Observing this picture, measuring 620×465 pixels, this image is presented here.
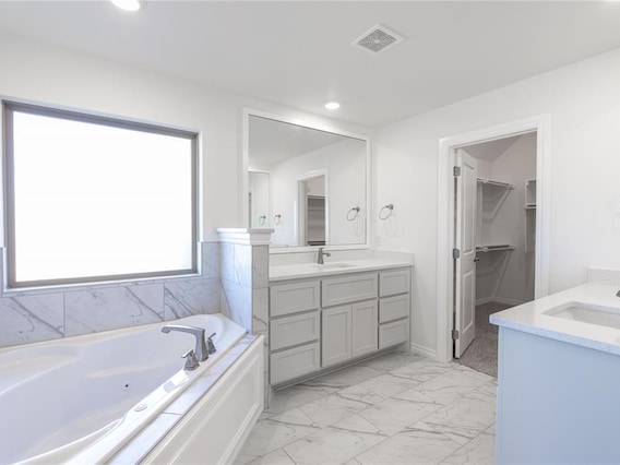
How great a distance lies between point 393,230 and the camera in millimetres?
3373

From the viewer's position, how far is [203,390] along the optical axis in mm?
1387

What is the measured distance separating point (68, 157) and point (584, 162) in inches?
136

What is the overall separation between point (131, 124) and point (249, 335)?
1.75m

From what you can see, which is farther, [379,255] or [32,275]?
[379,255]

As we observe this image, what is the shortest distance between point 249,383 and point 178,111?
1.99 meters

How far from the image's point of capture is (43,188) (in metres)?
2.05

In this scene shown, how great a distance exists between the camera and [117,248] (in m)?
2.30

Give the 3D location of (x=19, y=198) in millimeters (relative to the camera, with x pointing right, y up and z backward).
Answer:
(-1811, 214, -1976)

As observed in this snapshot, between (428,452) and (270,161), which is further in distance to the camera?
(270,161)

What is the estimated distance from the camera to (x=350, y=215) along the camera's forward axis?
136 inches

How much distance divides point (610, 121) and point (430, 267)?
1653 mm

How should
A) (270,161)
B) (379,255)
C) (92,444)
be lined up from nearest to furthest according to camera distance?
(92,444) → (270,161) → (379,255)

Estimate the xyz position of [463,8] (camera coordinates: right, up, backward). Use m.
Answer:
(0.78, 1.14, -1.59)

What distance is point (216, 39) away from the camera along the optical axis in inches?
74.4

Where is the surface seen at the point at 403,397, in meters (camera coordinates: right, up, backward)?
(0.69, -1.23, -2.32)

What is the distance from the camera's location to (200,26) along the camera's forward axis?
1.77m

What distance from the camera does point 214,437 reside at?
4.65ft

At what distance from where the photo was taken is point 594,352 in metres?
1.08

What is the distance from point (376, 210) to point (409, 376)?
5.65 ft

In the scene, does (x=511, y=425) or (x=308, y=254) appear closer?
(x=511, y=425)

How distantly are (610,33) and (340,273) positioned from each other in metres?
2.26

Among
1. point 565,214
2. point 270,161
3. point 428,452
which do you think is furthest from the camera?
point 270,161
